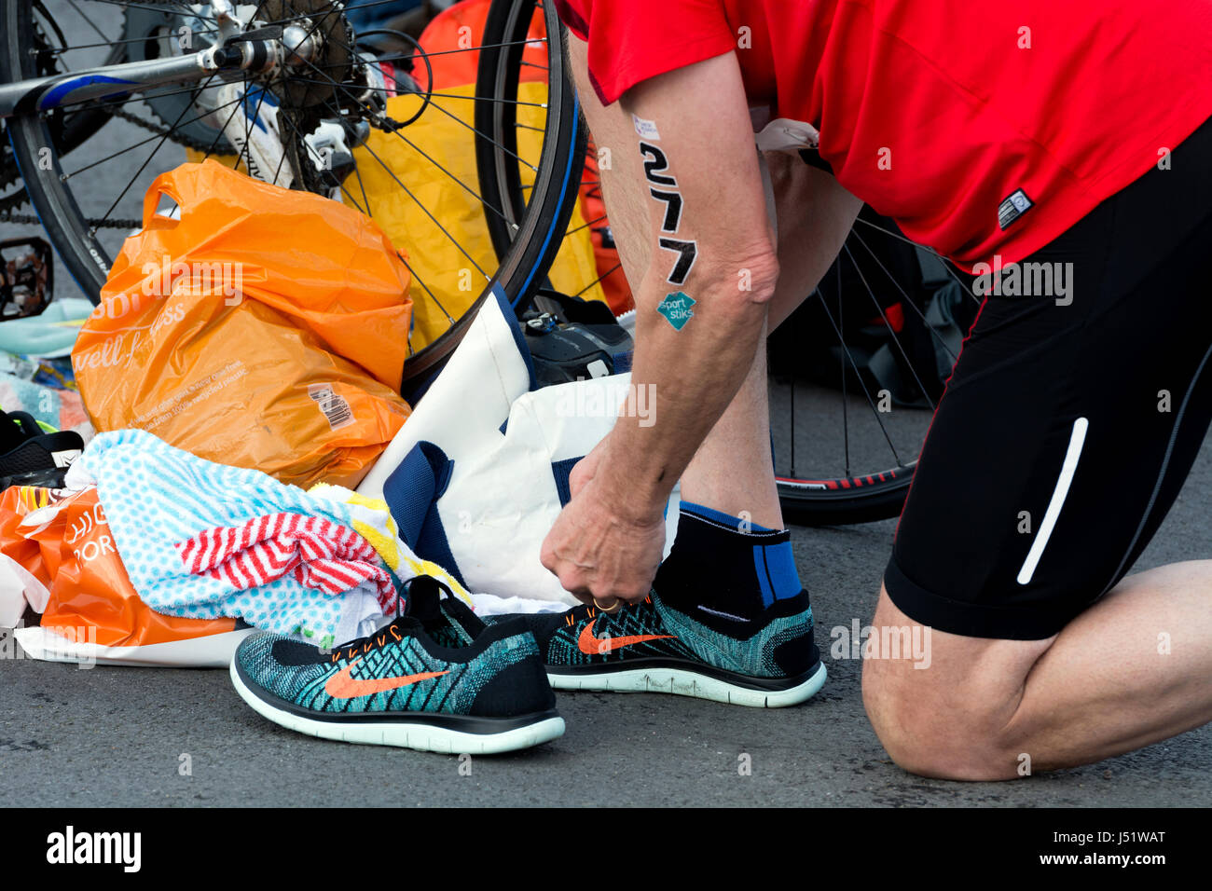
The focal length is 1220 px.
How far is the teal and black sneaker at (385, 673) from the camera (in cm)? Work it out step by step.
Edges: (251, 709), (526, 619)
True size across the view: about 32.0 cm
Size in the image = sqrt((526 - 251)^2 + (709 - 619)^2) = 289 px
Depth = focal length * true size / size in the image = 1220 * 32.0 / 289 = 135.1 cm
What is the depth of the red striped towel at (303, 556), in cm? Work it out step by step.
Edges: (177, 544), (393, 581)
True size across the view: about 27.9 cm
Size in the image = sqrt((393 - 177)^2 + (581 - 544)^2) = 219 px
Depth = focal length * true size / size in the image = 1220 * 27.9 / 219 = 155.4 cm
